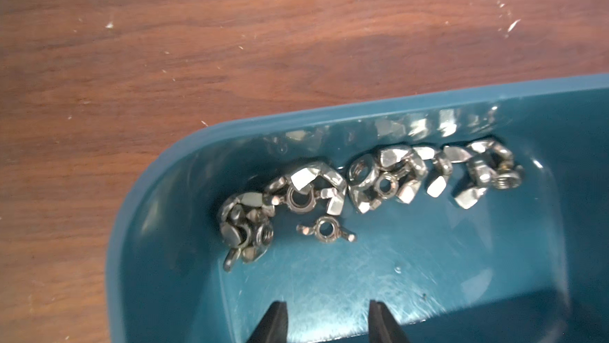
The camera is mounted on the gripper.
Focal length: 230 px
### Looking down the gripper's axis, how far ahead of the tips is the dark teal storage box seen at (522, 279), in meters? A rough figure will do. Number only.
0.05

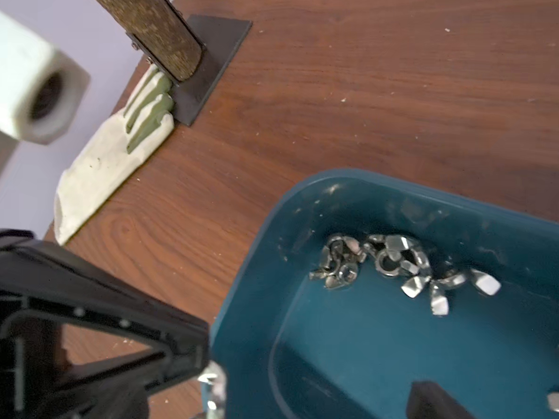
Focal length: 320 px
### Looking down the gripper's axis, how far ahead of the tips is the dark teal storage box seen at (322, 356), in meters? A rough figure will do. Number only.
0.09

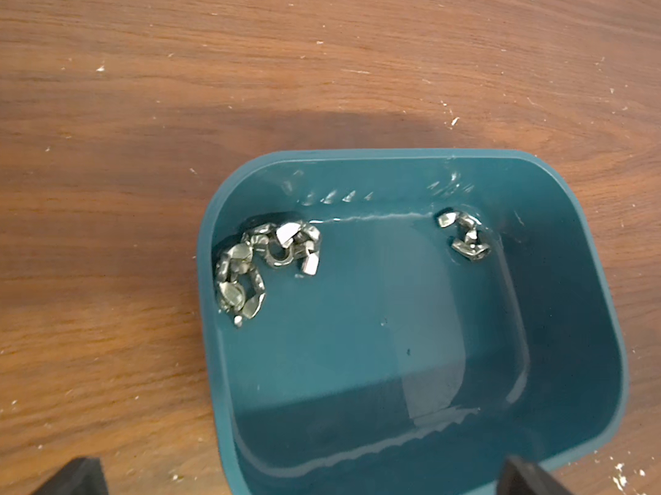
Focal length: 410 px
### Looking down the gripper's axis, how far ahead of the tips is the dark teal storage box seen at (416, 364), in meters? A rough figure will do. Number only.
0.14

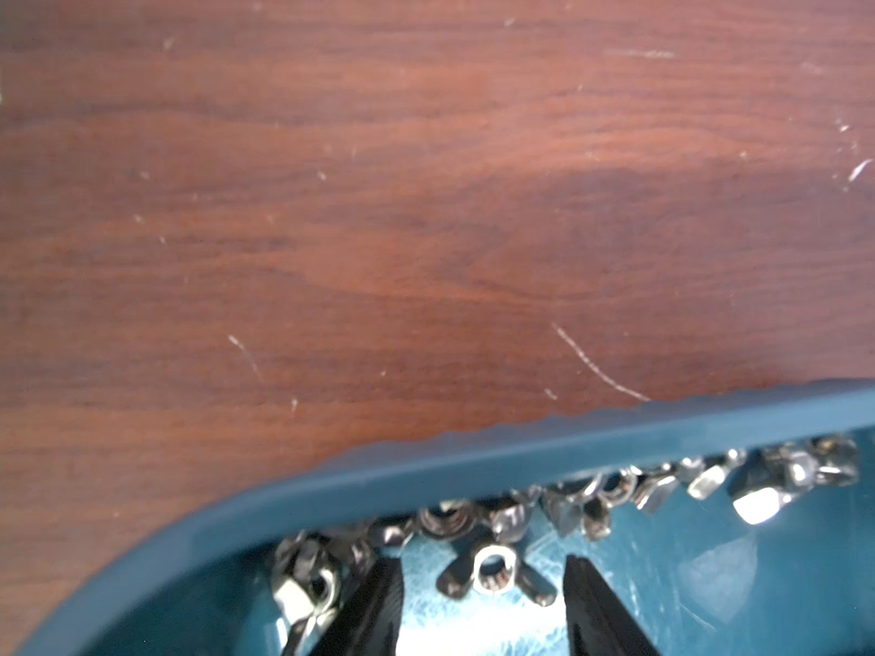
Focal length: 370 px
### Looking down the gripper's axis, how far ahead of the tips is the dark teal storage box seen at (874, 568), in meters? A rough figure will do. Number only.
0.03

